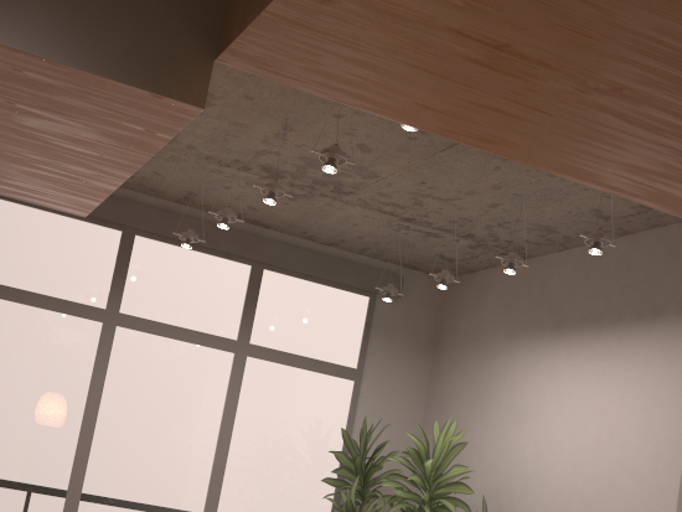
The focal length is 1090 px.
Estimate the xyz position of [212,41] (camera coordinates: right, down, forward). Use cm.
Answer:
(-43, -72, 378)

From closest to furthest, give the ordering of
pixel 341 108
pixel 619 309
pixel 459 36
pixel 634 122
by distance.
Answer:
pixel 459 36 < pixel 634 122 < pixel 341 108 < pixel 619 309

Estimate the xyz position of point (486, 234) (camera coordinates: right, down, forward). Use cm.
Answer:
(100, -14, 756)

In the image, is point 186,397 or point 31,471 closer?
point 31,471

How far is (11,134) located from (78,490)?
12.8 ft

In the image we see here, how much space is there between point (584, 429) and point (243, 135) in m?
2.78

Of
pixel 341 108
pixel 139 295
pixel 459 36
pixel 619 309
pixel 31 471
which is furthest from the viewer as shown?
pixel 139 295

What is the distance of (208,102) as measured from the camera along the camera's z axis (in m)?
6.00

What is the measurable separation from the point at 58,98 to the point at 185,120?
0.45m

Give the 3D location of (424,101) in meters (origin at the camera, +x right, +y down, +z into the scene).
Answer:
(0.28, -0.52, 3.79)

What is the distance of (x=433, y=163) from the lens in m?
6.30

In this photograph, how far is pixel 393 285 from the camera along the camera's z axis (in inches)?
314

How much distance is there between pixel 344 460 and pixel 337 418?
0.60 metres

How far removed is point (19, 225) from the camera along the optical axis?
777 centimetres

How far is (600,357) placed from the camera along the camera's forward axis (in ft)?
22.6

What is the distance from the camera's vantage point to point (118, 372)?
7.89 meters

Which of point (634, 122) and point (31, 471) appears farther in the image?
point (31, 471)

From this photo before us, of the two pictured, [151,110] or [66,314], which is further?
[66,314]

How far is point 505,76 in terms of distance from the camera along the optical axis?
347cm

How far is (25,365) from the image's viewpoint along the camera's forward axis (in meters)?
7.64

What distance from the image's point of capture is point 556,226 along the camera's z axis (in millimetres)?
7068

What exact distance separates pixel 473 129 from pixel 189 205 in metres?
4.57

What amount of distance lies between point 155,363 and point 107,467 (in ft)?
2.74
